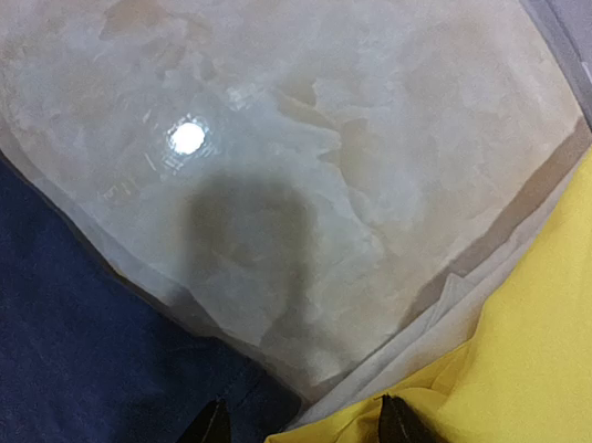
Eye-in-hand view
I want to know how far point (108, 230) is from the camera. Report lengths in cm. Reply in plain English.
The distance from the camera to point (108, 230) is 10.6 cm.
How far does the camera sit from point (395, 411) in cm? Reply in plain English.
The distance between the lens and point (395, 411) is 8.1 cm.
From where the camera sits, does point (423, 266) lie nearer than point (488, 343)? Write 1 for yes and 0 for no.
0
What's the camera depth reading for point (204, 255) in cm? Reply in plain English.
Point (204, 255) is at a depth of 11.3 cm.
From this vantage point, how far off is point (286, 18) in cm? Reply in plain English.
The range from the camera to point (286, 18) is 11.2 cm.
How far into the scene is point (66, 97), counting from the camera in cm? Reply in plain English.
From the lens, point (66, 97) is about 9.9 cm away.
